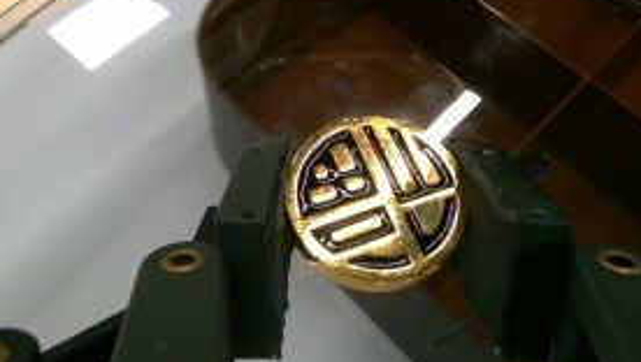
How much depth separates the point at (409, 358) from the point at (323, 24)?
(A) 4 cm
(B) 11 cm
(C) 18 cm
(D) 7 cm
D
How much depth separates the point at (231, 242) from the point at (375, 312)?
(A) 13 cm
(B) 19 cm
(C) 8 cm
A
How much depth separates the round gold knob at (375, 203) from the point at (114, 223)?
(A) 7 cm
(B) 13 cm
B
